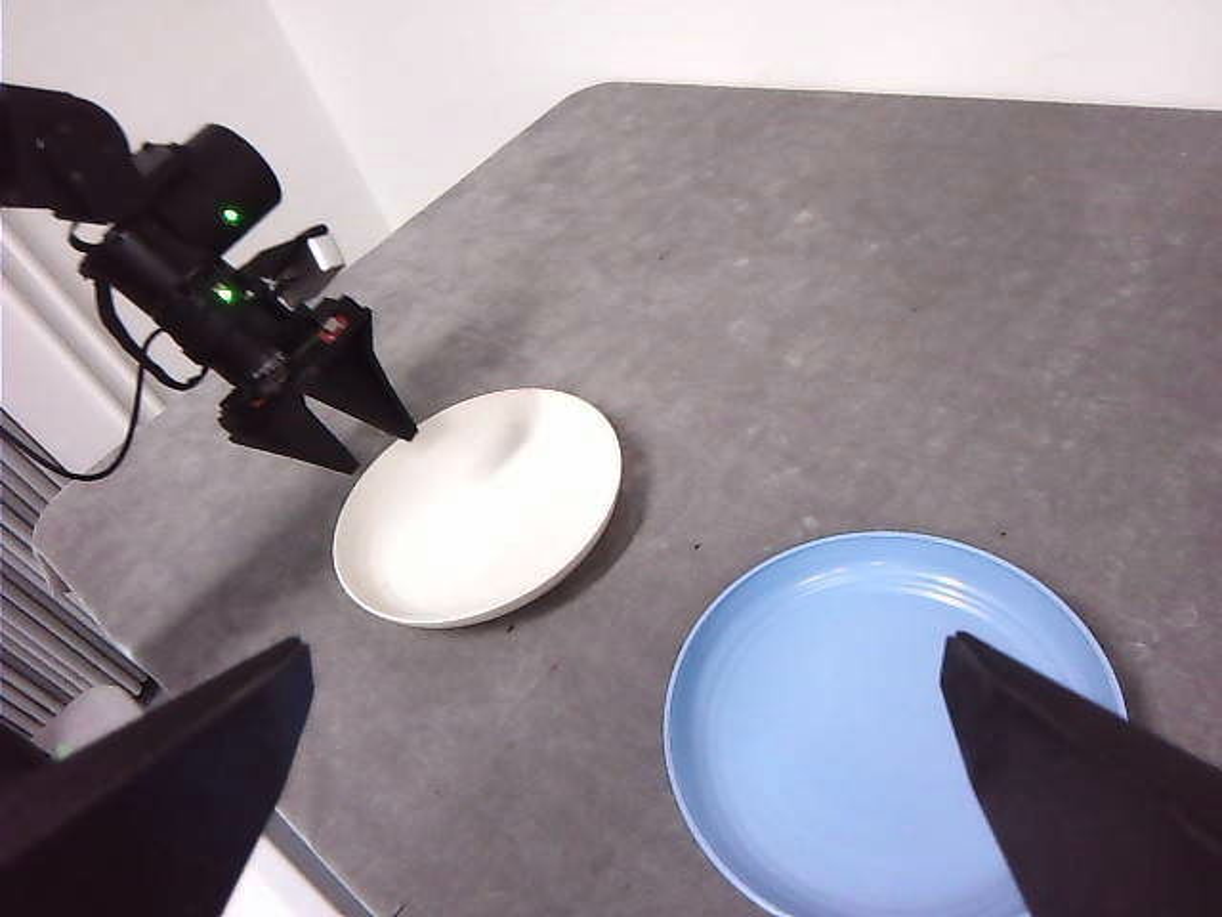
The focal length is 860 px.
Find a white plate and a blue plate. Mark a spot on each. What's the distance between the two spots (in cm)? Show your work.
White plate: at (478, 514), depth ~ 58.3 cm
Blue plate: at (821, 784), depth ~ 39.2 cm
Gap across the image ~ 21.8 cm
Depth gap = 58.3 - 39.2 = 19.1 cm
Distance = sqrt(gap across the image**2 + depth gap**2) = sqrt(21.8**2 + 19.1**2) = 29.0 cm
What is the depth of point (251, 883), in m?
0.449
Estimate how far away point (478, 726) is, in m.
0.473
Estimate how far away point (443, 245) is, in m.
0.864
